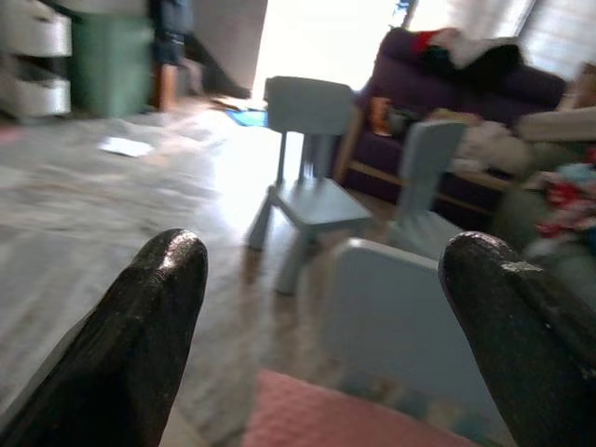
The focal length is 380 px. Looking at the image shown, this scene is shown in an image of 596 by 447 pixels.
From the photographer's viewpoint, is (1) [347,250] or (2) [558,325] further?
(1) [347,250]

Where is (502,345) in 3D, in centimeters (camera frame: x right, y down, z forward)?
(4.1, 2.5, 7.6)

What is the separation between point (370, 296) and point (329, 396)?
15.9cm

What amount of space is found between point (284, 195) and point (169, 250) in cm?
122.3

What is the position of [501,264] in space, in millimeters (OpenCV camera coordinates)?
(43, 9, 81)

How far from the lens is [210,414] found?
0.912m

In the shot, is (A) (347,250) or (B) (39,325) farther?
(B) (39,325)

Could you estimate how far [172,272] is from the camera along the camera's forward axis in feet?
0.262

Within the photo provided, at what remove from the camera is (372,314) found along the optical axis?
50.9cm

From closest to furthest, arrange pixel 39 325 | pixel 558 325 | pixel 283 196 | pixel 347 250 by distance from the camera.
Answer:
pixel 558 325 → pixel 347 250 → pixel 39 325 → pixel 283 196

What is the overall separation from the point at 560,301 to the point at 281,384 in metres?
0.533

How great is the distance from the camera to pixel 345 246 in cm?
49.9

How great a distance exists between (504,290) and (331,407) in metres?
0.497

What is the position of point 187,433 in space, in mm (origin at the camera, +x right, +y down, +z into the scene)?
(-256, 484, 867)

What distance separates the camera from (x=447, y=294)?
102 mm

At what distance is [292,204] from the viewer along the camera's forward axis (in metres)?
1.263

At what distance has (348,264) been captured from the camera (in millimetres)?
494

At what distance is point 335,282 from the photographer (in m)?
0.507

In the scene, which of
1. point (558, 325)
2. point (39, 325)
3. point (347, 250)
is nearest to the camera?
point (558, 325)

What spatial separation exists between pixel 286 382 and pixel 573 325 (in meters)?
0.536

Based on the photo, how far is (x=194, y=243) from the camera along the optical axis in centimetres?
11.2

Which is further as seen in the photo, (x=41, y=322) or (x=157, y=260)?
(x=41, y=322)

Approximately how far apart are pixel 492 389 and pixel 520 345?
1.7 cm
